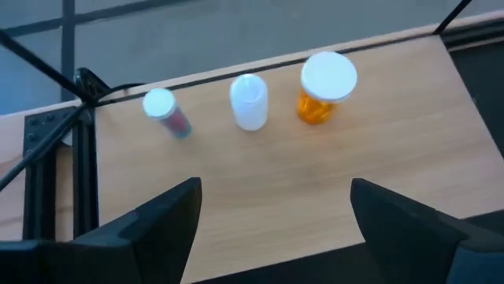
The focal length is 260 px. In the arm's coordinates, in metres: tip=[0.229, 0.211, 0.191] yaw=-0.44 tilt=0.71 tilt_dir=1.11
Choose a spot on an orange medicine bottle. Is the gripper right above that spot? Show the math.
Orange medicine bottle: pixel (327, 72)
Spot straight below the gripper: (262, 217)
Offset right in the picture ≈ 0.051 m
Offset up in the picture ≈ 0.108 m
Picture right, in the arm's axes = (cos(yaw), sin(yaw)) = (cos(-0.44), sin(-0.44)) = (0.905, -0.426)
Picture up, in the arm's axes = (-sin(yaw), cos(yaw)) = (0.426, 0.905)
Move = offset right × picture right + offset up × picture up = 0.051 × (0.905, -0.426) + 0.108 × (0.426, 0.905) = (0.092, 0.076) m
New position = tip + move = (0.229, 0.211) + (0.092, 0.076) = (0.321, 0.287) m
Length of the move = √(0.092² + 0.076²) = 0.119 m
Lined up (within 0.02 m)? 0.119 ≥ 0.02, so no
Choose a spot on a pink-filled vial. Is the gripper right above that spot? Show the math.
Pink-filled vial: pixel (161, 109)
Spot straight below the gripper: (262, 217)
Offset right in the picture ≈ -0.085 m
Offset up in the picture ≈ 0.079 m
Picture right, in the arm's axes = (cos(yaw), sin(yaw)) = (cos(-0.44), sin(-0.44)) = (0.905, -0.426)
Picture up, in the arm's axes = (-sin(yaw), cos(yaw)) = (0.426, 0.905)
Move = offset right × picture right + offset up × picture up = -0.085 × (0.905, -0.426) + 0.079 × (0.426, 0.905) = (-0.043, 0.108) m
New position = tip + move = (0.229, 0.211) + (-0.043, 0.108) = (0.186, 0.319) m
Length of the move = √((-0.043)² + 0.108²) = 0.116 m
Lined up (within 0.02 m)? 0.116 ≥ 0.02, so no
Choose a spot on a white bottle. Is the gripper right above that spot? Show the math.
White bottle: pixel (249, 89)
Spot straight below the gripper: (262, 217)
Offset right in the picture ≈ -0.013 m
Offset up in the picture ≈ 0.096 m
Picture right, in the arm's axes = (cos(yaw), sin(yaw)) = (cos(-0.44), sin(-0.44)) = (0.905, -0.426)
Picture up, in the arm's axes = (-sin(yaw), cos(yaw)) = (0.426, 0.905)
Move = offset right × picture right + offset up × picture up = -0.013 × (0.905, -0.426) + 0.096 × (0.426, 0.905) = (0.029, 0.092) m
New position = tip + move = (0.229, 0.211) + (0.029, 0.092) = (0.258, 0.303) m
Length of the move = √(0.029² + 0.092²) = 0.096 m
Lined up (within 0.02 m)? 0.096 ≥ 0.02, so no
